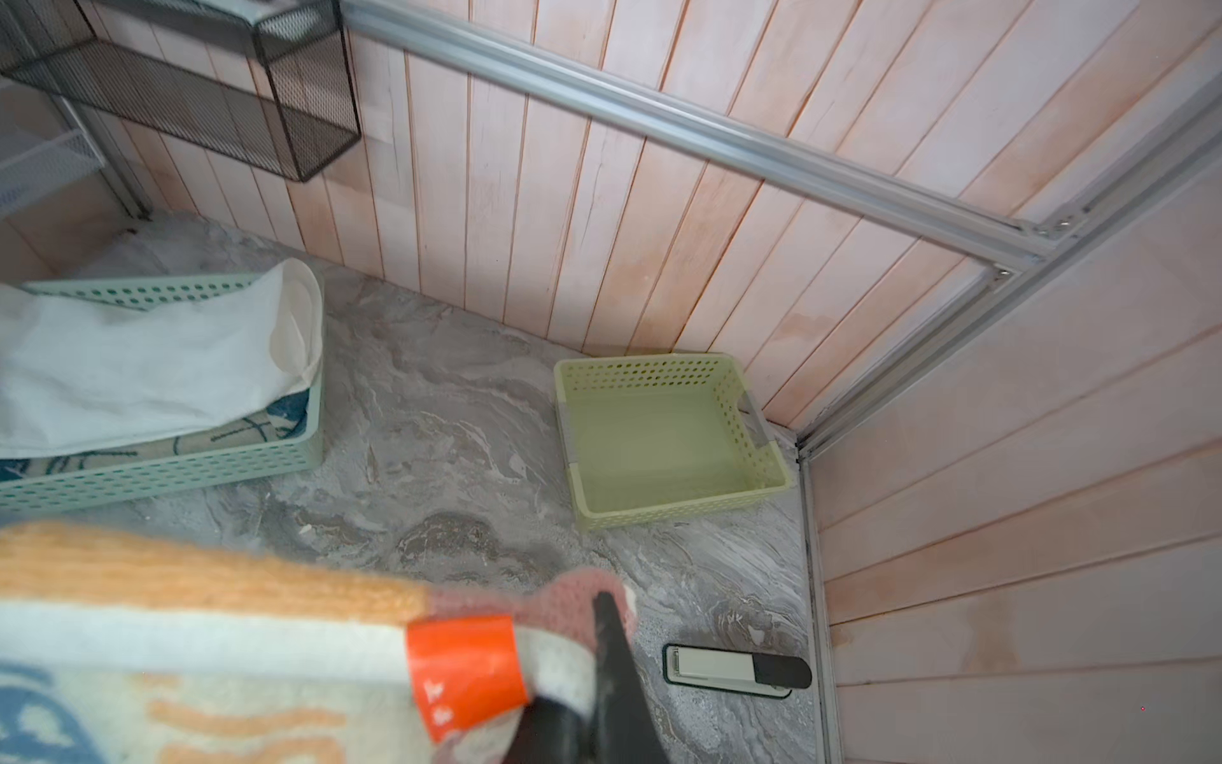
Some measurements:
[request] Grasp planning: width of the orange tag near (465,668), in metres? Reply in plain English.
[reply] To fit around the orange tag near (465,668), the fingers should spread 0.017 metres.
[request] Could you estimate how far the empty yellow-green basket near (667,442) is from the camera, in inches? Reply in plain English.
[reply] The distance between the lens and the empty yellow-green basket near (667,442) is 25.3 inches.
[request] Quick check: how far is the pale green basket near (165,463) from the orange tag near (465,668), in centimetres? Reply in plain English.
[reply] Measured in 3D, the distance from the pale green basket near (165,463) to the orange tag near (465,668) is 55.4 centimetres.
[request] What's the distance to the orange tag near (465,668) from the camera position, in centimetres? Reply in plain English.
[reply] In this image, the depth of the orange tag near (465,668) is roughly 6.4 centimetres.
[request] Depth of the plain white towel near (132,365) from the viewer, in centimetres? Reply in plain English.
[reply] The z-distance from the camera to the plain white towel near (132,365) is 49.9 centimetres.
